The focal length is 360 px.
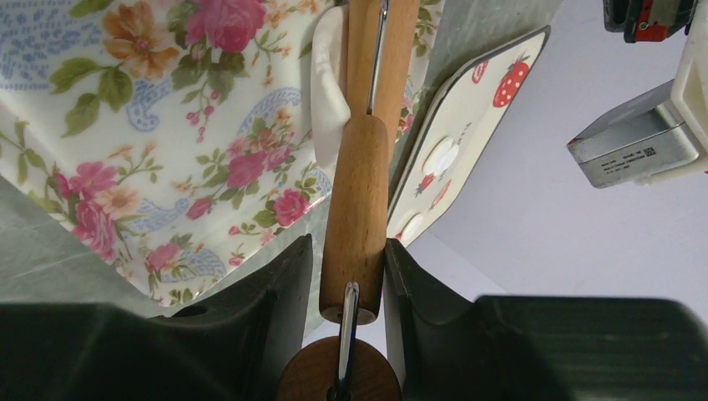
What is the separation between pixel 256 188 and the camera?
210mm

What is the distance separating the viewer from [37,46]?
0.095m

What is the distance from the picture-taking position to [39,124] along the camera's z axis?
107 mm

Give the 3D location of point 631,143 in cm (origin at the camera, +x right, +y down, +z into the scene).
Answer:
(10.5, -2.2, 13.9)

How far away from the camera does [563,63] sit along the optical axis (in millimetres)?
501

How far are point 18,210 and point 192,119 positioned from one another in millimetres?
64

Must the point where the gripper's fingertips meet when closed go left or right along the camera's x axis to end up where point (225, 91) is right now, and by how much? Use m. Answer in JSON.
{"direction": "left", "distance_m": 0.051}

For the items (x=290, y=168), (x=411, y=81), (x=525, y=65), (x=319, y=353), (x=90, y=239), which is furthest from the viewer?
(x=525, y=65)

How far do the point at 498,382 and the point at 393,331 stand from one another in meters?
0.066

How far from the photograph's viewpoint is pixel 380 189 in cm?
14.7

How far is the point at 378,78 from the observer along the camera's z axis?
17.1cm

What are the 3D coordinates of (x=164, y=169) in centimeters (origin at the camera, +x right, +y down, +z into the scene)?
(-8.3, -1.3, 15.2)

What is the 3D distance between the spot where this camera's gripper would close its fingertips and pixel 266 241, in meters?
0.097

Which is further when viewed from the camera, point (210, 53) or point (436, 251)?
point (436, 251)

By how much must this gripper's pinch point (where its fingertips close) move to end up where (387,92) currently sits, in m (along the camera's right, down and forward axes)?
(0.019, -0.070, 0.026)

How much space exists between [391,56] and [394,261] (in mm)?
104

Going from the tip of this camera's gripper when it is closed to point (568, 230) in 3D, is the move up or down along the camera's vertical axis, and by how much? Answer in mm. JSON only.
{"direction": "down", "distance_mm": 34}

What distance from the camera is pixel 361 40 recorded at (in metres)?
0.168

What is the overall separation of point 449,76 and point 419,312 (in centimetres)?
30.4

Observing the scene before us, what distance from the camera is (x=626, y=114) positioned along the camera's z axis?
0.144 m

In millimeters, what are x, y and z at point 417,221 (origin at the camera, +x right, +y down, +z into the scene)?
(94, 38, 595)

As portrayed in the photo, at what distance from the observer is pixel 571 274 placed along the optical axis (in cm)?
63.7

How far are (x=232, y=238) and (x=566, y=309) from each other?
0.688 ft

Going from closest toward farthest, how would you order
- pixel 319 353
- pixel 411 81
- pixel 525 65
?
pixel 319 353
pixel 411 81
pixel 525 65

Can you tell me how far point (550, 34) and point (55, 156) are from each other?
56.4 cm

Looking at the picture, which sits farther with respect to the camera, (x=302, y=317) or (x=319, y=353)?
(x=302, y=317)
